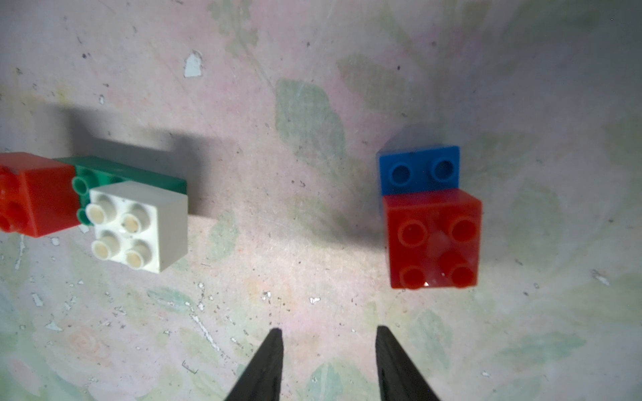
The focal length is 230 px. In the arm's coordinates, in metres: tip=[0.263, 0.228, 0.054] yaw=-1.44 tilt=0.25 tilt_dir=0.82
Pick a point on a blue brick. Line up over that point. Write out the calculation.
Blue brick: at (418, 169)
Spot straight below the gripper: (334, 276)
Error right in the picture ≈ 0.035 m
Error up in the picture ≈ 0.062 m
Picture right, in the arm's axes = (cos(yaw), sin(yaw)) = (cos(-1.44), sin(-1.44)) = (0.130, -0.991)
Picture up, in the arm's axes = (-sin(yaw), cos(yaw)) = (0.991, 0.130)
Move = error right × picture right + error up × picture up = 0.035 × (0.130, -0.991) + 0.062 × (0.991, 0.130) = (0.066, -0.027) m
New position = tip + move = (0.263, 0.228) + (0.066, -0.027) = (0.329, 0.201) m
Length of the move = √(0.066² + (-0.027)²) = 0.071 m
Lined up already (within 0.02 m)? 0.071 ≥ 0.02, so no
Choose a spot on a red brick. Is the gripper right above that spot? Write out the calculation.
Red brick: at (433, 239)
Spot straight below the gripper: (334, 276)
Error right in the picture ≈ 0.039 m
Error up in the picture ≈ 0.041 m
Picture right, in the arm's axes = (cos(yaw), sin(yaw)) = (cos(-1.44), sin(-1.44)) = (0.130, -0.991)
Picture up, in the arm's axes = (-sin(yaw), cos(yaw)) = (0.991, 0.130)
Move = error right × picture right + error up × picture up = 0.039 × (0.130, -0.991) + 0.041 × (0.991, 0.130) = (0.046, -0.033) m
New position = tip + move = (0.263, 0.228) + (0.046, -0.033) = (0.309, 0.195) m
Length of the move = √(0.046² + (-0.033)²) = 0.057 m
Lined up (within 0.02 m)? 0.057 ≥ 0.02, so no
